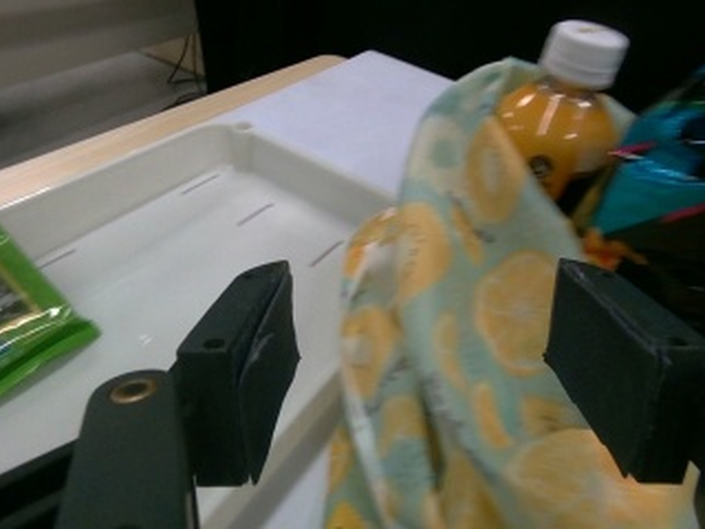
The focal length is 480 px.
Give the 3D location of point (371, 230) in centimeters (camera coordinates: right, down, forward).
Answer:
(1.1, -1.9, 27.1)

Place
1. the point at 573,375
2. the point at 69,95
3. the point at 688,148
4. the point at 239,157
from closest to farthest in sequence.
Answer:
the point at 573,375 < the point at 688,148 < the point at 239,157 < the point at 69,95

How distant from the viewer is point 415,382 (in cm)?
20.4

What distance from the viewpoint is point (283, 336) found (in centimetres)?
9.1

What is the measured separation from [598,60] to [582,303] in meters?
0.149

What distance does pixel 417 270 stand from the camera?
0.637 ft

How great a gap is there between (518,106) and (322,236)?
163mm

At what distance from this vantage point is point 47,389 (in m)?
0.233

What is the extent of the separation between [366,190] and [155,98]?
1.774 metres

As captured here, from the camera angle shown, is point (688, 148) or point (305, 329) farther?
point (305, 329)

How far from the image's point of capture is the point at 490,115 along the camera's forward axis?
21.4 cm

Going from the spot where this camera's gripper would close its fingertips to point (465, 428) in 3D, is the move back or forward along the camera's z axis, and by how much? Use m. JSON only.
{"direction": "forward", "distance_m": 0.050}

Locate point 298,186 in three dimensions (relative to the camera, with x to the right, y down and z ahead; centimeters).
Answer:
(-3.9, -5.8, 35.7)

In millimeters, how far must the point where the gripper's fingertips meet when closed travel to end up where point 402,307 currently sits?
76

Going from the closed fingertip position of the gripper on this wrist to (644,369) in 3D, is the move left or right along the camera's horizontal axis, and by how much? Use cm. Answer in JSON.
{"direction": "right", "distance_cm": 2.8}

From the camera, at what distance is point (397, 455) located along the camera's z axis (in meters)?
0.193

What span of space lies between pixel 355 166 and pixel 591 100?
23.1 centimetres

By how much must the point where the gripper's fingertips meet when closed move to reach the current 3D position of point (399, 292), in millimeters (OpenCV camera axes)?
(4, 4, 79)

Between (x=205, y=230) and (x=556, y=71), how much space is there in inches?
9.18

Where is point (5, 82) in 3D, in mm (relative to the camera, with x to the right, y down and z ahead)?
(-941, -494, 1340)

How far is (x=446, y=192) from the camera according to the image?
21.9 centimetres

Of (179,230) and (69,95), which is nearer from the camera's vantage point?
(179,230)

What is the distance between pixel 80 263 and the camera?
294 mm

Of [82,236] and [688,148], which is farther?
[82,236]

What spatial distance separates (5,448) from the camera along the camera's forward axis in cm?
21.2

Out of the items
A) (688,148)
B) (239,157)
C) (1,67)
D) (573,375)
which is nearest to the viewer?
(573,375)
